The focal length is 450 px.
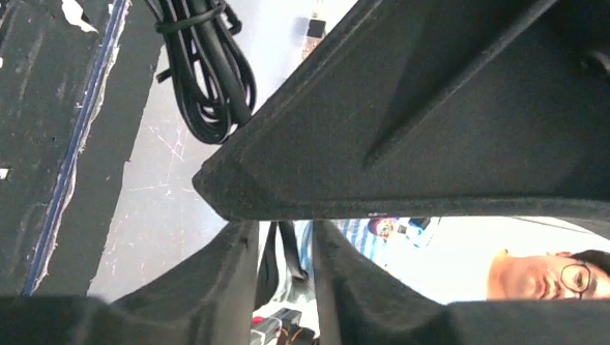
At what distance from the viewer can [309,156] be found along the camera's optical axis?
0.304 ft

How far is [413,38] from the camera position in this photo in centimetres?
8.9

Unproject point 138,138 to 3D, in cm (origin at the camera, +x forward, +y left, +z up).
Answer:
(31.0, 11.7, 2.4)

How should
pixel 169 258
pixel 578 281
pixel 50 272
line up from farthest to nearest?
pixel 578 281 > pixel 169 258 > pixel 50 272

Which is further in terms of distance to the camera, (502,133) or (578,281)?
(578,281)

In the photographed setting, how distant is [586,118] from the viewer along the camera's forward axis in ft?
0.294

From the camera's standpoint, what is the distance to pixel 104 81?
263 millimetres

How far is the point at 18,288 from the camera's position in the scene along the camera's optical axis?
0.763 ft

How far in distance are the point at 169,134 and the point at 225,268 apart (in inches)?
11.11

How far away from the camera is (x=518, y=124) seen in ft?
0.296

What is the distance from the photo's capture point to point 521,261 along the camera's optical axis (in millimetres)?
1005

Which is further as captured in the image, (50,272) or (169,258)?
(169,258)

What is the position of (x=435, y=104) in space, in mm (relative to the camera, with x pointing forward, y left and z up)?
(88, -25, 13)

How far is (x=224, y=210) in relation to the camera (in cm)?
9.5

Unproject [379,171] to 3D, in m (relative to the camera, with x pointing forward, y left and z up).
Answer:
(0.092, -0.015, 0.000)

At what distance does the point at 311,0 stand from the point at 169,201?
1.509 ft

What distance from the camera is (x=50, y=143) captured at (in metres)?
0.234

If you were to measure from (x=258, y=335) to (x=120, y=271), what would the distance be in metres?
0.506

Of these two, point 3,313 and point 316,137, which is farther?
point 316,137

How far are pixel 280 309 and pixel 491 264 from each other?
49.8 centimetres

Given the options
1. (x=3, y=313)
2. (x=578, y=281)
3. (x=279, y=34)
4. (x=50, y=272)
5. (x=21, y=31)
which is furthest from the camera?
(x=578, y=281)

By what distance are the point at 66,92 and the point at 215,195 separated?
0.189 m

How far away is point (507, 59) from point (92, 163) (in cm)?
24.7
